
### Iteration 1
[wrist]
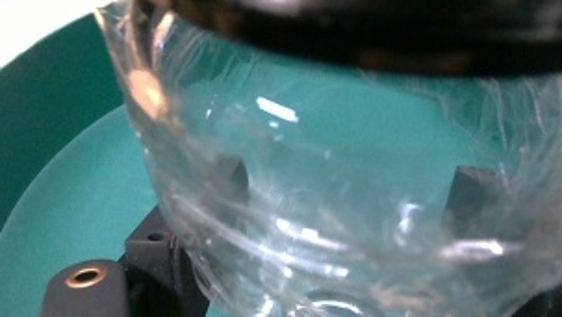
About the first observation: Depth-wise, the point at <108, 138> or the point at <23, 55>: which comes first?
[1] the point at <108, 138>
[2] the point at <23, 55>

2


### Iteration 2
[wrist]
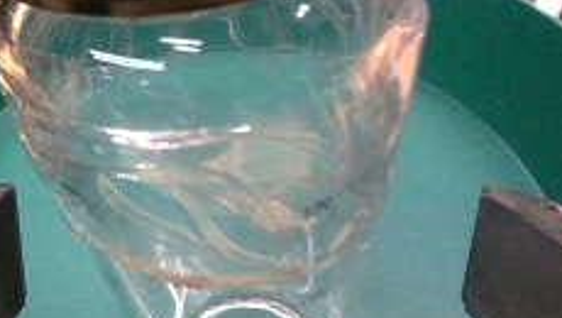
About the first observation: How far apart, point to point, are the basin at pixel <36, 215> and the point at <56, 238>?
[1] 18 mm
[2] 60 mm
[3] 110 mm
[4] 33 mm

1


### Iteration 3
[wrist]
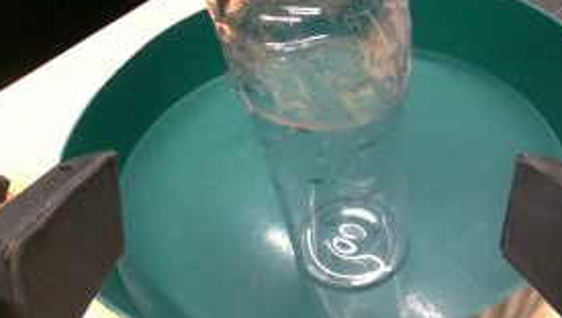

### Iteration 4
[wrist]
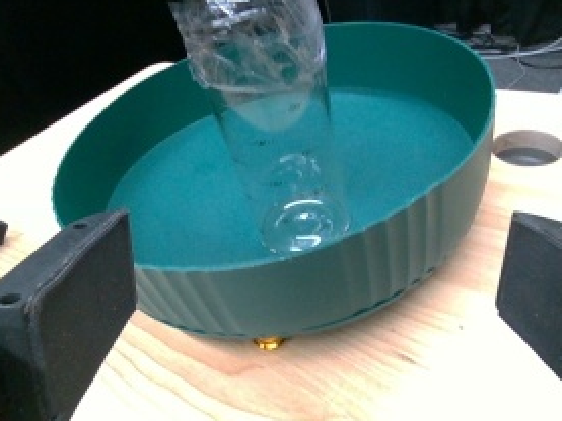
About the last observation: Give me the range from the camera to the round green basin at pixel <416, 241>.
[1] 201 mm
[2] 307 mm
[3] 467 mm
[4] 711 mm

1

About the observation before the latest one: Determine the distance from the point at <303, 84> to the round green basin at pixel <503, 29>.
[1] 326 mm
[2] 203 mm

2

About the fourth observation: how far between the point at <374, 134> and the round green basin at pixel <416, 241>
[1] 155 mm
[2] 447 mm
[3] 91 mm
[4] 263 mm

1

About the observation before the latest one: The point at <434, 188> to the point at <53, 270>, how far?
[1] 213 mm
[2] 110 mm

1

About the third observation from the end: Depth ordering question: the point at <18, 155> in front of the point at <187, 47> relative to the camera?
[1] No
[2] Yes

1

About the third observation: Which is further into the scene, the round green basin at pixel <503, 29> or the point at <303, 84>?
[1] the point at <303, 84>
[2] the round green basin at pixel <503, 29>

2

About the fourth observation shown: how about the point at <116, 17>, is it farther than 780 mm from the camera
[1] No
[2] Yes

2

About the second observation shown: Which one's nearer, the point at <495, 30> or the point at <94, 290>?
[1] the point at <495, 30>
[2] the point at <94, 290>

2

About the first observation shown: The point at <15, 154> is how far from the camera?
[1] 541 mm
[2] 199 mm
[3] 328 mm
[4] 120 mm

2

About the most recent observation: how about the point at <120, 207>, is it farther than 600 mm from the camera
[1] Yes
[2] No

2

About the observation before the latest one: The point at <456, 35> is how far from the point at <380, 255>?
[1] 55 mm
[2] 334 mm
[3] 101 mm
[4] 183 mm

4

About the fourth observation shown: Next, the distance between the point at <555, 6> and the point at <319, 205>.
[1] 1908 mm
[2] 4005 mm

1

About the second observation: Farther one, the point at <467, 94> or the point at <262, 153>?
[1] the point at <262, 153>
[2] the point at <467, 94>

2

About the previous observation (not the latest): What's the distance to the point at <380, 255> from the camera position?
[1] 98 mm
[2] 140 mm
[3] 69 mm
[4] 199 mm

4

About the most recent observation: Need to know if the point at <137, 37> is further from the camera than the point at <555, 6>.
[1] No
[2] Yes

1

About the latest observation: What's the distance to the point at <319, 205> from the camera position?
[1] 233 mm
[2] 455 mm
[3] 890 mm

1

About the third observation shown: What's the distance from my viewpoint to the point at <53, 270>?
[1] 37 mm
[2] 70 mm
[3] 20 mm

2

